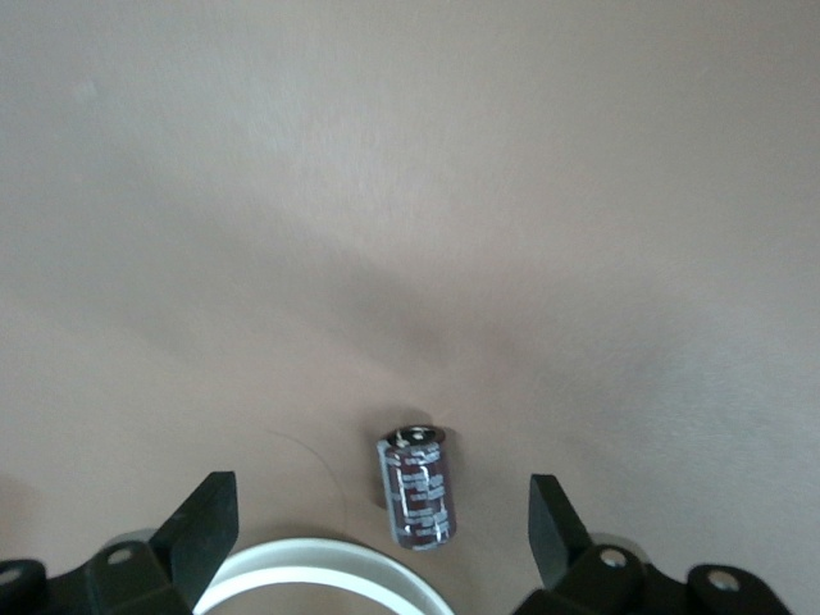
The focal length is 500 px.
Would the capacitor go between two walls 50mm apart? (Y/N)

Y

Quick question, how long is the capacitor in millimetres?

51

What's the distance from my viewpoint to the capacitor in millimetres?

207

